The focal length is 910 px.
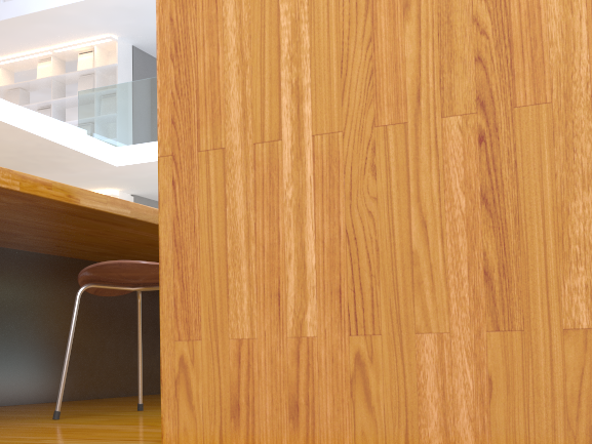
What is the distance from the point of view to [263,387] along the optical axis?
68 centimetres

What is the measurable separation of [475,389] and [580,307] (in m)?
0.09

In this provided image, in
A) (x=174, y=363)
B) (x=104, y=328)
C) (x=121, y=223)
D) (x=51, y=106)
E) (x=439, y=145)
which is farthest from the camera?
(x=51, y=106)

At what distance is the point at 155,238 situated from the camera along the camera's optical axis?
9.91 feet

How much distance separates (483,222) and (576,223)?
0.19ft

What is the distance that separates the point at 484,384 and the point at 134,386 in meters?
3.36

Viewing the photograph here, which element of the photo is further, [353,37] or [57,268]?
[57,268]

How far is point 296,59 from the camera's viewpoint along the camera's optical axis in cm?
70

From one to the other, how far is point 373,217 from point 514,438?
179 mm

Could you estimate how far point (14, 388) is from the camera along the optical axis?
3.11 meters

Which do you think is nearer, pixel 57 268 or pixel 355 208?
pixel 355 208

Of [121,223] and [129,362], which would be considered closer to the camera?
[121,223]

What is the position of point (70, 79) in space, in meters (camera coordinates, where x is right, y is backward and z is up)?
(-3.05, -12.23, 1.93)

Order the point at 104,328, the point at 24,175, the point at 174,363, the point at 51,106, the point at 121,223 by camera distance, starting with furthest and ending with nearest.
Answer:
1. the point at 51,106
2. the point at 104,328
3. the point at 121,223
4. the point at 24,175
5. the point at 174,363

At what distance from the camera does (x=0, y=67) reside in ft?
41.2

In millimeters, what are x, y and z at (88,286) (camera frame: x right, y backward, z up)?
(-551, -2380, -171)

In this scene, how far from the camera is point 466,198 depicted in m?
0.64

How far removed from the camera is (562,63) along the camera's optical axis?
0.63 meters

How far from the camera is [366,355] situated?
652 millimetres

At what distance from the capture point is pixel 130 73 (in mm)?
12022

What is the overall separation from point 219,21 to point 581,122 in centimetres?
29

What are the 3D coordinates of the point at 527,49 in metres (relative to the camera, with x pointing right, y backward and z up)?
(0.15, -0.64, 0.11)

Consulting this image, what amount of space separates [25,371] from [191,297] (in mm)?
2657
